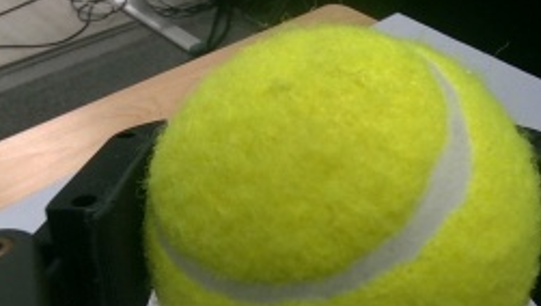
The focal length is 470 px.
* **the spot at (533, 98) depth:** 0.48 metres.
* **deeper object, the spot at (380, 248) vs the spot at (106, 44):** The spot at (106, 44).
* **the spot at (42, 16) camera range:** 2.05 metres.
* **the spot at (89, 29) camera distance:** 1.99 metres.
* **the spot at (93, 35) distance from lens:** 1.95 metres.
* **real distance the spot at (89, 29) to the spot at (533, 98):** 1.86 metres.
